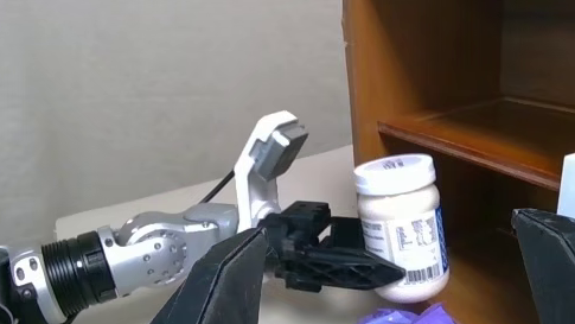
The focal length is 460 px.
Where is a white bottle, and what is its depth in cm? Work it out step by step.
Location: (400, 198)
Endpoints: (393, 157), (411, 302)
Size in the image = √((411 - 393)² + (302 - 157)²) = 146 px
True size ≈ 10.2 cm
Depth = focal length · true size / size in the image = 460 · 10.2 / 146 = 32.1 cm
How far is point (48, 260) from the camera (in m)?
0.32
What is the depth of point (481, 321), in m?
0.37
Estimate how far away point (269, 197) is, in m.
0.36
